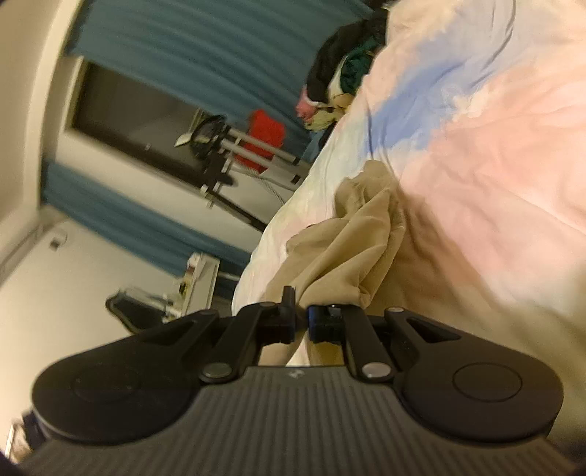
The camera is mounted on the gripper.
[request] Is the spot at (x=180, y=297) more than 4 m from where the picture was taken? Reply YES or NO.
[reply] NO
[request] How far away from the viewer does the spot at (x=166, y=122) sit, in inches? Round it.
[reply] 73 in
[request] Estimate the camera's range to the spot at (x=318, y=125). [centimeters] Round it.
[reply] 147 cm
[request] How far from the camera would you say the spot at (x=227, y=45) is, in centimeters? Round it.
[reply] 140 cm
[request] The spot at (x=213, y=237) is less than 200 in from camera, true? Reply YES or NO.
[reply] YES
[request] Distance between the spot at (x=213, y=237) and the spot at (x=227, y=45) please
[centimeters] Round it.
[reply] 152 cm
